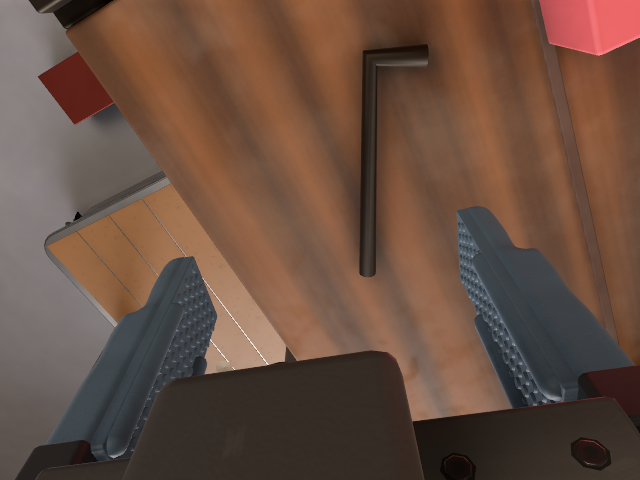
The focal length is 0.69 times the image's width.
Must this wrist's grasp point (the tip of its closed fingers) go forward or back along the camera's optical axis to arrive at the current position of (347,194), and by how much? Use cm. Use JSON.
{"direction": "forward", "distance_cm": 8.9}

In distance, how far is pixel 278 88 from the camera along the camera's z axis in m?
0.218

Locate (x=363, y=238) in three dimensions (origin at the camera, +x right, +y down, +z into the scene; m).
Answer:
(0.024, -0.001, 0.250)

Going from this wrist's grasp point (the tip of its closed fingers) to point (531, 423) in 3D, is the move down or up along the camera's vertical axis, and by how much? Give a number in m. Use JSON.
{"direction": "down", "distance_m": 0.018}

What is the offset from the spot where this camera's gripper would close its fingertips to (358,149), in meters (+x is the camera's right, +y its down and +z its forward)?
(0.017, -0.057, 0.076)

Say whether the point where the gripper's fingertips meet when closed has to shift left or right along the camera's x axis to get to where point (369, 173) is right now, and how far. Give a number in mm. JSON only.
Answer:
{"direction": "right", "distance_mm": 23}

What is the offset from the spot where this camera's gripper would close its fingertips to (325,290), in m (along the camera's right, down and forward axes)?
(0.000, 0.022, 0.121)

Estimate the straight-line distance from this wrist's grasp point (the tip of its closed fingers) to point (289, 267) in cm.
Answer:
11.5

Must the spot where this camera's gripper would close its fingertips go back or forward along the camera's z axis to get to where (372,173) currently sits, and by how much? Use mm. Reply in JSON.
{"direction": "forward", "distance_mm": 72}

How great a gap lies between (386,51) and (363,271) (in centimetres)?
12.0

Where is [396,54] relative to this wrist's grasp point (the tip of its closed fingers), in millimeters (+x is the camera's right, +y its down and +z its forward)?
(32, -94, 44)

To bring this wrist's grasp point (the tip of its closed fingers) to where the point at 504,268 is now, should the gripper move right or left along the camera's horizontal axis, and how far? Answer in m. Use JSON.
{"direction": "right", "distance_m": 0.045}

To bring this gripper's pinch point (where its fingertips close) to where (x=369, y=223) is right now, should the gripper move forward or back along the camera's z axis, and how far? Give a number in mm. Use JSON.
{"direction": "forward", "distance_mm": 86}

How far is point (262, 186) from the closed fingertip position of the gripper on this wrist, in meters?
0.101

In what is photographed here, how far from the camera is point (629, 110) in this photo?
224mm

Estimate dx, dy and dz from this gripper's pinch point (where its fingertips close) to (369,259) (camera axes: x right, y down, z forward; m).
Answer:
(0.025, 0.002, 0.098)

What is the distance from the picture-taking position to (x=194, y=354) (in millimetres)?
142

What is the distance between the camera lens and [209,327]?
0.520 feet

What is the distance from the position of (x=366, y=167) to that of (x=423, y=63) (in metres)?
0.055
